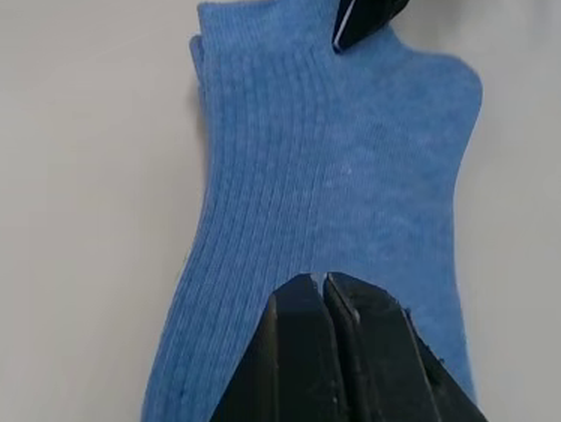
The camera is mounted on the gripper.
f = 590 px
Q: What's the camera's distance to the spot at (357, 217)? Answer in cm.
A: about 16.9 centimetres
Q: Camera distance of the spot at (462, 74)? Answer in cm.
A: about 20.9 centimetres
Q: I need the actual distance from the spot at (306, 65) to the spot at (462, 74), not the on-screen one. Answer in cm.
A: about 5.6 centimetres
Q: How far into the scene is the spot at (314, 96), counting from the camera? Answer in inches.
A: about 7.7 inches
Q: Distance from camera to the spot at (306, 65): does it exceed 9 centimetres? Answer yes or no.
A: yes
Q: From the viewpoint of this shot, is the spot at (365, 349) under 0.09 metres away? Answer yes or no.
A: yes
